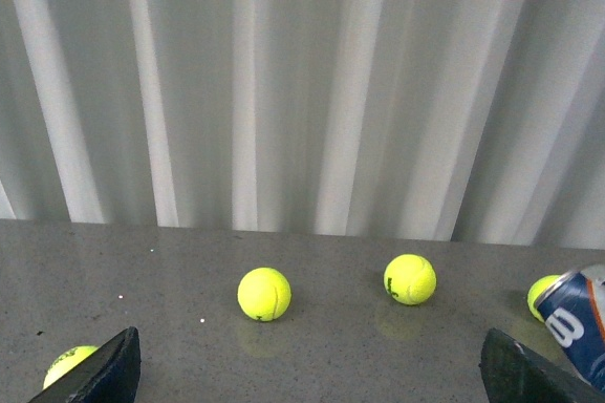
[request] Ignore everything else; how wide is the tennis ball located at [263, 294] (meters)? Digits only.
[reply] 0.065
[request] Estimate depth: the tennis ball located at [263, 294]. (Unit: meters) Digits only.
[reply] 0.507
